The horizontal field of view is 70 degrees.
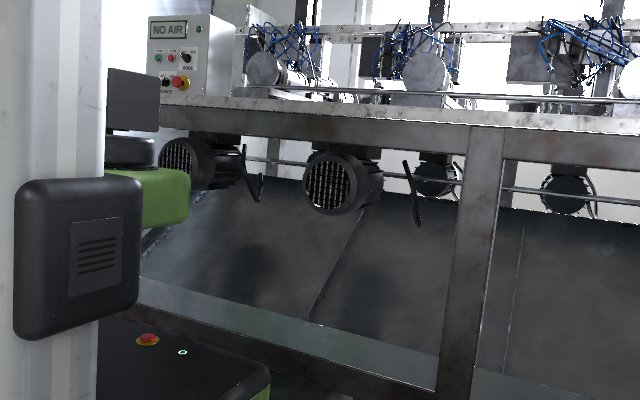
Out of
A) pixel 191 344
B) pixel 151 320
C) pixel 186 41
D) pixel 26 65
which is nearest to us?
pixel 26 65

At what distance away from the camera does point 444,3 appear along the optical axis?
156.2cm

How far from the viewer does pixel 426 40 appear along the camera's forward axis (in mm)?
1543

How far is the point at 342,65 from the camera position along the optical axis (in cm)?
381.2

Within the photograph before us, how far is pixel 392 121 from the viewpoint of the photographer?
1.07 meters

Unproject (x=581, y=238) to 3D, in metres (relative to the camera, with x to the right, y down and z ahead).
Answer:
(0.798, 0.118, 1.409)

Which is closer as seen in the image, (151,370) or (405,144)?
(151,370)

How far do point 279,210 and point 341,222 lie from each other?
0.847 feet

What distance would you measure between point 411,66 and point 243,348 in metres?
0.92

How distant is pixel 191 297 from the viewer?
4.454ft

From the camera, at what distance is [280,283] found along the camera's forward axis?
1452 millimetres

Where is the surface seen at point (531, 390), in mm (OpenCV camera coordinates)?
(453, 408, 988)

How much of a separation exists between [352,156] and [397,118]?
24.5cm

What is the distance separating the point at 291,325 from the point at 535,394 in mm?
592

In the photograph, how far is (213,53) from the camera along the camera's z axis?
1.55 metres

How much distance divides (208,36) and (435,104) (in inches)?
31.37

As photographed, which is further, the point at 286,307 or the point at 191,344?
the point at 286,307

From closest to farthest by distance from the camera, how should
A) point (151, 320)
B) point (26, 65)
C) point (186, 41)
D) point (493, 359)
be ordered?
point (26, 65)
point (493, 359)
point (151, 320)
point (186, 41)

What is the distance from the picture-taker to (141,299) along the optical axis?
1441mm

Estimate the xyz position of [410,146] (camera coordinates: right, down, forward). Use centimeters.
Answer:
(20.7, -12.2, 105.6)

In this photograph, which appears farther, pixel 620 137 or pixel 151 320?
pixel 151 320

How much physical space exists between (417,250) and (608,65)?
77.6cm

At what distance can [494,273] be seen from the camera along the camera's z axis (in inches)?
53.28
